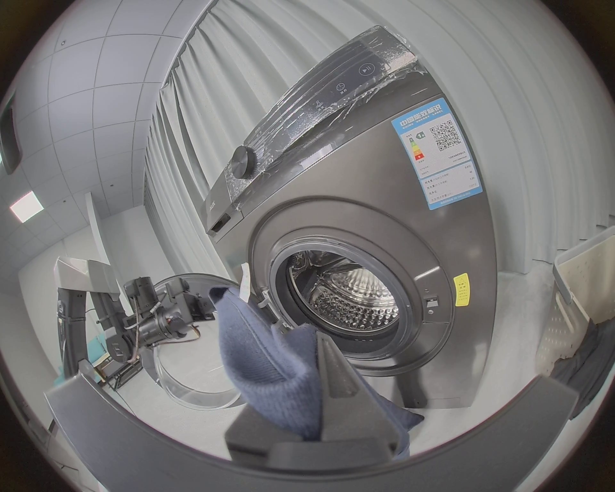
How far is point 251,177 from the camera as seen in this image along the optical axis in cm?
27.7

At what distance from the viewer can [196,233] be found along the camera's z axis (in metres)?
1.403

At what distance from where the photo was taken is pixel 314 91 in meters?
0.170

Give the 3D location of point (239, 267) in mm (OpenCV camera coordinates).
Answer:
(-199, 64, 455)

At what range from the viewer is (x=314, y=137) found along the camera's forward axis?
19.9 centimetres

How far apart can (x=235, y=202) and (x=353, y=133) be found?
26.4cm

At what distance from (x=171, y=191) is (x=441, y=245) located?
213.3 cm

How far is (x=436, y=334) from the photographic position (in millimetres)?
224

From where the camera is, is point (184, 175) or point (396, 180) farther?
point (184, 175)

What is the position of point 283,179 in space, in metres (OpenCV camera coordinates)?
(-0.040, -0.105, 0.253)

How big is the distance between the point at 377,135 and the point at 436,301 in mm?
247

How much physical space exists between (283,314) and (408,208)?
40.0 cm

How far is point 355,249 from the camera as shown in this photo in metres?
0.249

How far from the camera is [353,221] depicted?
0.771 feet

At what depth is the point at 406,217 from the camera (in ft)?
0.613

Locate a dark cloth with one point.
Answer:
[593, 368]

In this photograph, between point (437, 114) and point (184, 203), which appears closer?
point (437, 114)

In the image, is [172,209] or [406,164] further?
[172,209]
